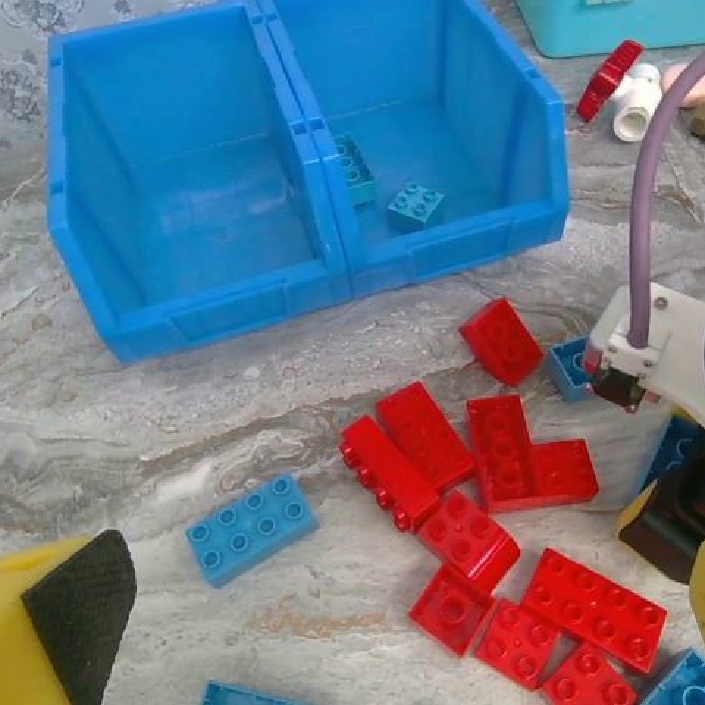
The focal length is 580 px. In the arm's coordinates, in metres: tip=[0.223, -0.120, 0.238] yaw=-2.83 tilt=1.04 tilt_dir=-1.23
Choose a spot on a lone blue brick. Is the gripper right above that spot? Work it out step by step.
Lone blue brick: at (251, 526)
Spot straight below the gripper: (426, 682)
Offset right in the picture ≈ -0.092 m
Offset up in the picture ≈ 0.072 m
Picture right, in the arm's axes = (cos(yaw), sin(yaw)) = (cos(-2.83), sin(-2.83)) = (-0.952, -0.307)
Picture up, in the arm's axes = (-sin(yaw), cos(yaw)) = (0.307, -0.952)
Move = offset right · picture right + offset up · picture up = -0.092 · (-0.952, -0.307) + 0.072 · (0.307, -0.952) = (0.110, -0.040) m
Goal = tip + move = (0.223, -0.120) + (0.110, -0.040) = (0.333, -0.160) m
Length of the move = √(0.110² + (-0.040)²) = 0.117 m
Lined up (within 0.02 m)? 0.117 ≥ 0.02, so no
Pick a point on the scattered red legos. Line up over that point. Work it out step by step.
Scattered red legos: at (508, 456)
Spot straight below the gripper: (426, 682)
Offset right in the picture ≈ 0.048 m
Offset up in the picture ≈ 0.110 m
Picture right, in the arm's axes = (cos(yaw), sin(yaw)) = (cos(-2.83), sin(-2.83)) = (-0.952, -0.307)
Picture up, in the arm's axes = (-sin(yaw), cos(yaw)) = (0.307, -0.952)
Move = offset right · picture right + offset up · picture up = 0.048 · (-0.952, -0.307) + 0.110 · (0.307, -0.952) = (-0.012, -0.119) m
Goal = tip + move = (0.223, -0.120) + (-0.012, -0.119) = (0.211, -0.239) m
Length of the move = √((-0.012)² + (-0.119)²) = 0.120 m
Lined up before moving (within 0.02 m)? 0.120 ≥ 0.02, so no
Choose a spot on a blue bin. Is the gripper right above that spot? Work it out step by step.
Blue bin: at (200, 316)
Spot straight below the gripper: (426, 682)
Offset right in the picture ≈ -0.133 m
Offset up in the picture ≈ 0.190 m
Picture right, in the arm's axes = (cos(yaw), sin(yaw)) = (cos(-2.83), sin(-2.83)) = (-0.952, -0.307)
Picture up, in the arm's axes = (-sin(yaw), cos(yaw)) = (0.307, -0.952)
Move = offset right · picture right + offset up · picture up = -0.133 · (-0.952, -0.307) + 0.190 · (0.307, -0.952) = (0.185, -0.140) m
Goal = tip + move = (0.223, -0.120) + (0.185, -0.140) = (0.408, -0.260) m
Length of the move = √(0.185² + (-0.140)²) = 0.232 m
Lined up (within 0.02 m)? 0.232 ≥ 0.02, so no
